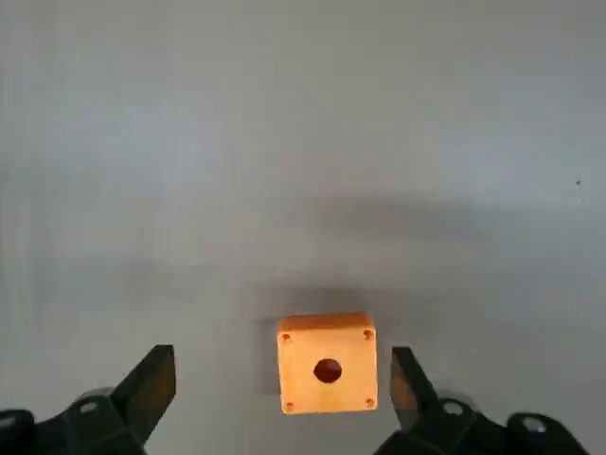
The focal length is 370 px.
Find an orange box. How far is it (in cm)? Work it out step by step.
Location: (327, 351)
Endpoints: (278, 365), (376, 361)
Size in pixels = sqrt((376 - 278)**2 + (365 - 361)**2) = 98 px
True size ~ 7.7 cm
Distance = focal length * true size / size in pixels = 370 * 7.7 / 98 = 29.1 cm
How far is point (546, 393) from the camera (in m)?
0.33
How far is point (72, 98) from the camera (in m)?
0.29
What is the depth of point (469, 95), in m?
0.29
